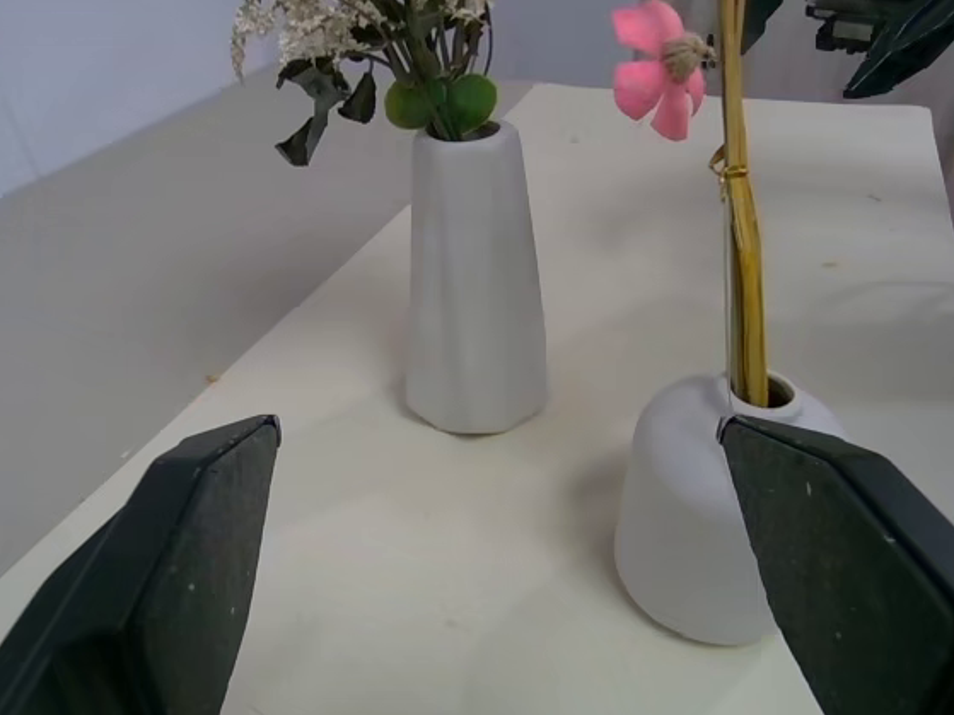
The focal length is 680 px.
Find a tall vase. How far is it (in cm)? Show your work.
Position in the image: (477, 354)
Opposite edges: (476, 139), (476, 432)
Apparent size = 432 − 139 = 293 px
Physical size ≈ 13.9 cm
Distance = focal length × physical size / apparent size = 680 × 13.9 / 293 = 32.3 cm
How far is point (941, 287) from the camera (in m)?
0.405
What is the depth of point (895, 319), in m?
0.383
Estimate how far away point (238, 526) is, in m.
0.083
